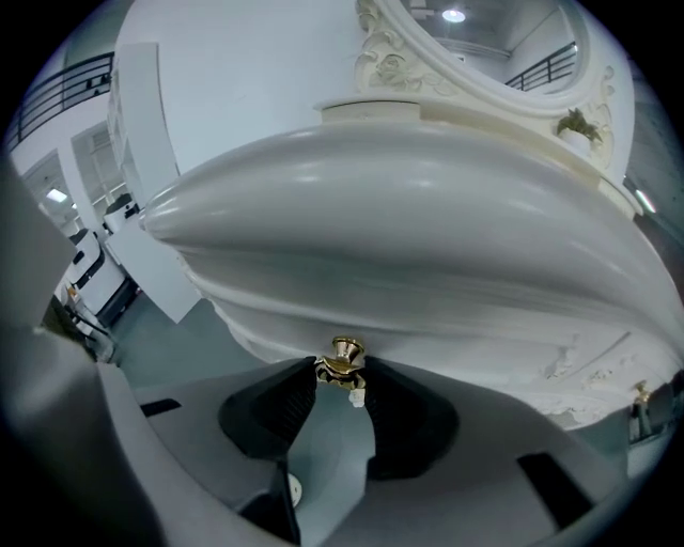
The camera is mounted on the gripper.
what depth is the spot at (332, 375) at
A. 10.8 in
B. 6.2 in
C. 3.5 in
C. 3.5 in
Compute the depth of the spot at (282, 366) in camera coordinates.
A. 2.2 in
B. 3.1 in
B. 3.1 in
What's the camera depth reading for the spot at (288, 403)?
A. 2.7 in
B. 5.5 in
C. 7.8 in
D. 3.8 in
A. 2.7 in
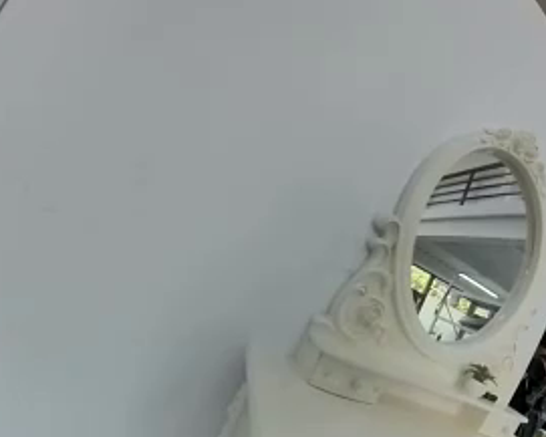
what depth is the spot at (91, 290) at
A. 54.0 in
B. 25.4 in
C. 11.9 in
B. 25.4 in
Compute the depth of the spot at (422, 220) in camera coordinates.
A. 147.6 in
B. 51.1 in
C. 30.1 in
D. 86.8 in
C. 30.1 in
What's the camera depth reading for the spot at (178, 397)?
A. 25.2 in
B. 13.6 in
A. 25.2 in
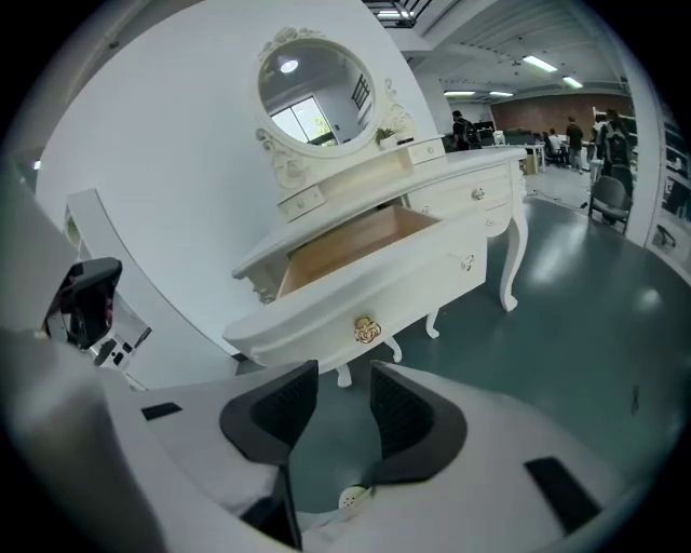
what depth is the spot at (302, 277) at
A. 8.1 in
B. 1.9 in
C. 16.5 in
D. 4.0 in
C. 16.5 in
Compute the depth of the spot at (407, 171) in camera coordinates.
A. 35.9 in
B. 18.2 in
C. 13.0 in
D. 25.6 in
B. 18.2 in
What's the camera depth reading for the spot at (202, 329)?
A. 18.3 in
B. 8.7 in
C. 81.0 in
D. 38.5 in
D. 38.5 in
